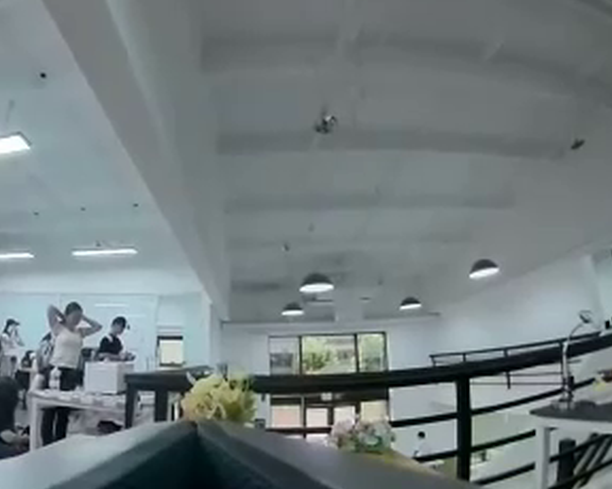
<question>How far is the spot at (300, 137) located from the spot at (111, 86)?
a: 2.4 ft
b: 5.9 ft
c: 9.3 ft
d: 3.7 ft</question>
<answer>c</answer>
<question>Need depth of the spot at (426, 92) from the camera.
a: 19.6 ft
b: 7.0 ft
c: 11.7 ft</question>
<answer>c</answer>
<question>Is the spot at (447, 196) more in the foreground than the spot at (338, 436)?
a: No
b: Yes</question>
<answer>a</answer>
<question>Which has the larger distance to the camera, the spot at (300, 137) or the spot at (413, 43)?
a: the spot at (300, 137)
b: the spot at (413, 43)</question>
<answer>a</answer>
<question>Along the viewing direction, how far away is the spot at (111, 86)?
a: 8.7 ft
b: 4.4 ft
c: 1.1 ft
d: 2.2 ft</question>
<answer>b</answer>
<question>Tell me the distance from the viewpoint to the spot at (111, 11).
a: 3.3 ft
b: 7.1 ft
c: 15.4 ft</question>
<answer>a</answer>
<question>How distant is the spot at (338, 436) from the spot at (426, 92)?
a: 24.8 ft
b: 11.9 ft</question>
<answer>b</answer>
